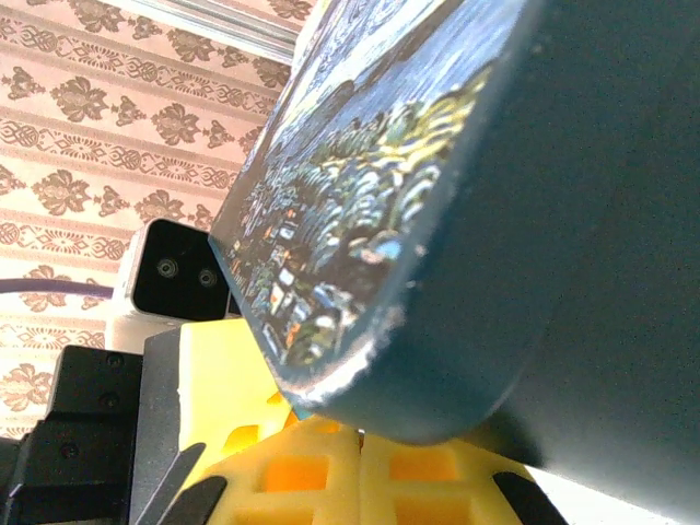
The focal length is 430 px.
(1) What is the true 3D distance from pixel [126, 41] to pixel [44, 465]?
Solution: From pixel [126, 41] to pixel [44, 465] it is 71.9 centimeters.
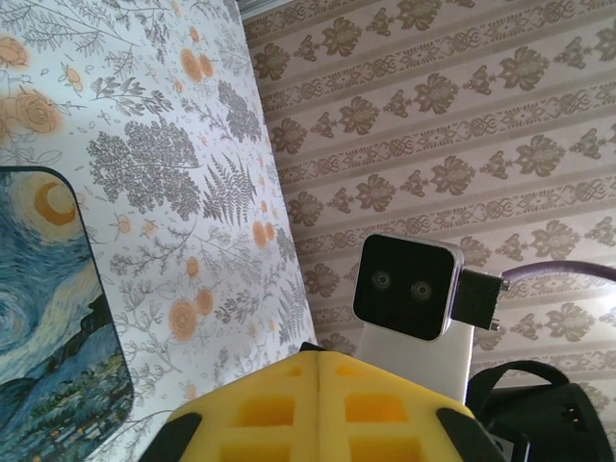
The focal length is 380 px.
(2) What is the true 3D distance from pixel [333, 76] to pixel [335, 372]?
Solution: From pixel [333, 76] to pixel [335, 372] it is 67.1 centimeters.
